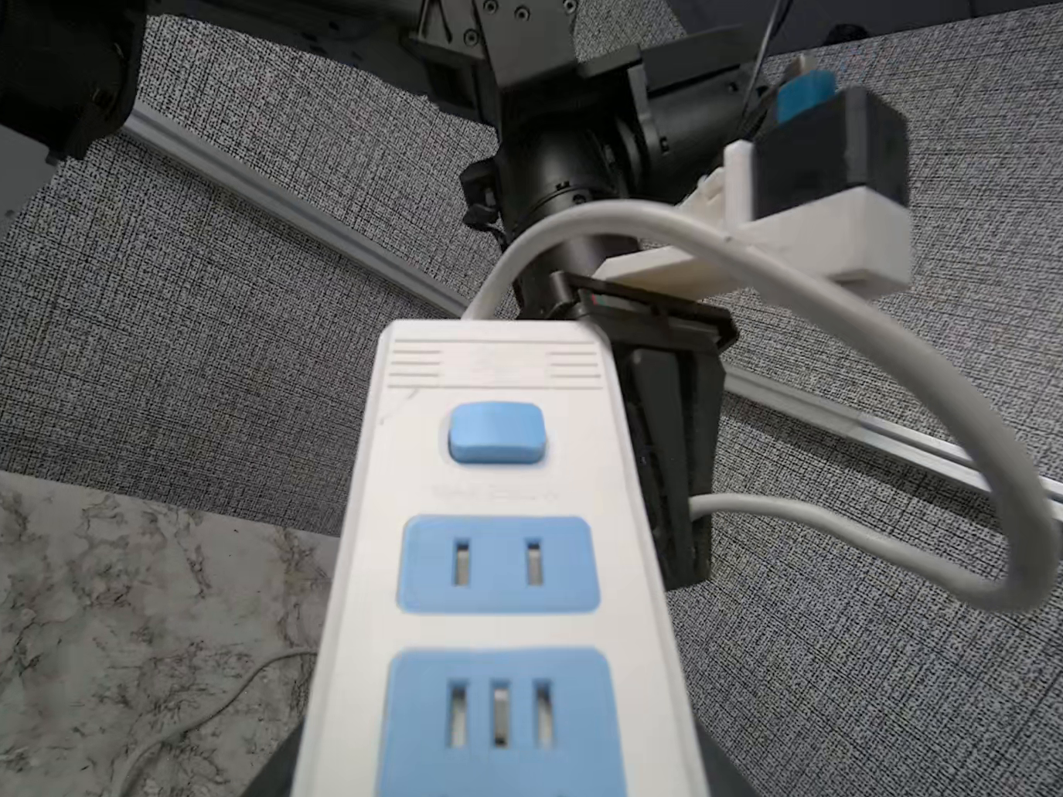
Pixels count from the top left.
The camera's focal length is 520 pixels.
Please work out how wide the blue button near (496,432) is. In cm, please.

1.3 cm

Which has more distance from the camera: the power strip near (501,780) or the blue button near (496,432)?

the blue button

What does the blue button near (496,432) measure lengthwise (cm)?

2.0 cm

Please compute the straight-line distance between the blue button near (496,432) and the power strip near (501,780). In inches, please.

2.3 in

